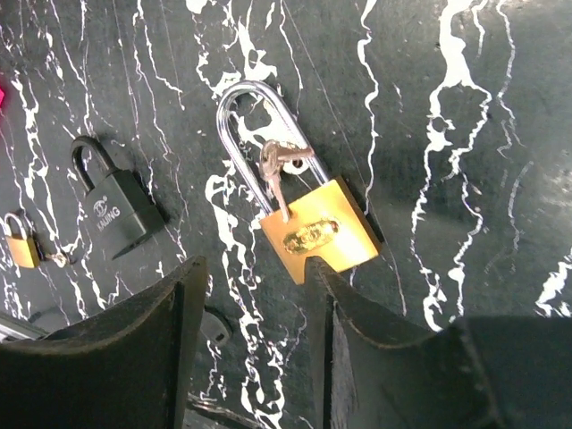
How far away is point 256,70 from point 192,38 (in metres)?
0.045

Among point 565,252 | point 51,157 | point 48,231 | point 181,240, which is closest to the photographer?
point 565,252

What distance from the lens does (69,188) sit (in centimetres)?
32.0

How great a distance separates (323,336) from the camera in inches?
3.47

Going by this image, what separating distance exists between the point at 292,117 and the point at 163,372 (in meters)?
0.153

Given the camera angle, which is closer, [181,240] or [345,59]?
[345,59]

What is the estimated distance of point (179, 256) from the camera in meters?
0.288

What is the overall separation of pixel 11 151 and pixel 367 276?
0.331m

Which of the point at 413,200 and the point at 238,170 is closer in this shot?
the point at 413,200

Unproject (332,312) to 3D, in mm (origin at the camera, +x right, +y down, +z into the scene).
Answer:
(11, 22, 88)

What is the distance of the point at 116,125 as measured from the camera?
0.268 meters

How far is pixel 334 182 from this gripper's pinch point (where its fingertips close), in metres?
0.070

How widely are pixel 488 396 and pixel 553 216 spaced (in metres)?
0.172

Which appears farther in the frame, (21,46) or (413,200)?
(21,46)

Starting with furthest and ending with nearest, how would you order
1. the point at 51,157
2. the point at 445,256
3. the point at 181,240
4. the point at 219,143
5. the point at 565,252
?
the point at 51,157 → the point at 181,240 → the point at 219,143 → the point at 445,256 → the point at 565,252

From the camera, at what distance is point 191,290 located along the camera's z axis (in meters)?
0.114

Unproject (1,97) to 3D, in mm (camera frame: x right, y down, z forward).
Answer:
(-238, -98, 314)

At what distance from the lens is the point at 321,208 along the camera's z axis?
20.2 cm

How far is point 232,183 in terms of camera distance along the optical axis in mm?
241

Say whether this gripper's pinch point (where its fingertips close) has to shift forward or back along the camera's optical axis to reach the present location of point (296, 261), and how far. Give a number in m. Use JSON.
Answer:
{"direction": "forward", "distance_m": 0.073}

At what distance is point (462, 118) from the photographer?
6.76 inches

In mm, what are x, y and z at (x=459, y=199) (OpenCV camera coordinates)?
(82, -7, 185)

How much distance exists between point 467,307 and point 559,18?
13.3 centimetres

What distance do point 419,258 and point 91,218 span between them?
8.95 inches

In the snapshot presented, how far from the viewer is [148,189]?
0.277 m

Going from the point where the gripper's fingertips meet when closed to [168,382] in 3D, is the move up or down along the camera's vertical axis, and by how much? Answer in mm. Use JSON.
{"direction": "down", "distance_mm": 20}

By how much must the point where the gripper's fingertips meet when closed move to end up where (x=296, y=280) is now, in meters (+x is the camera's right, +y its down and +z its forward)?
(0.019, 0.020, 0.080)
